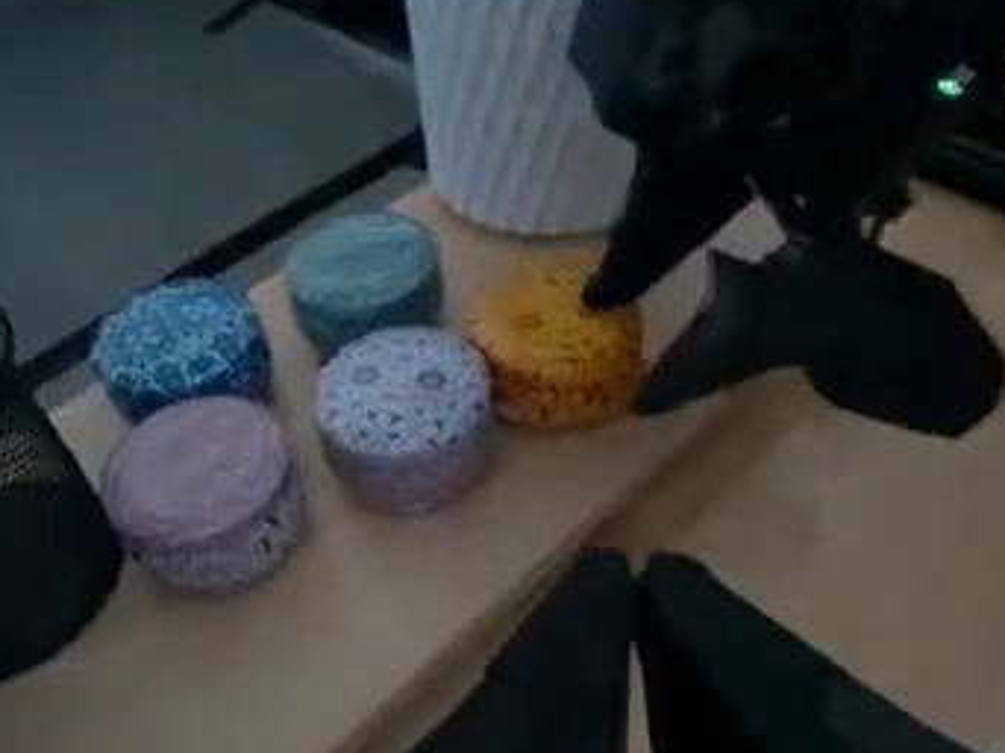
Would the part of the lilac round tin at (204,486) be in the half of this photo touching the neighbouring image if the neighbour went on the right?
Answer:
No
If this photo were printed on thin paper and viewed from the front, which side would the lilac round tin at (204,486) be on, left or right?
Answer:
Left
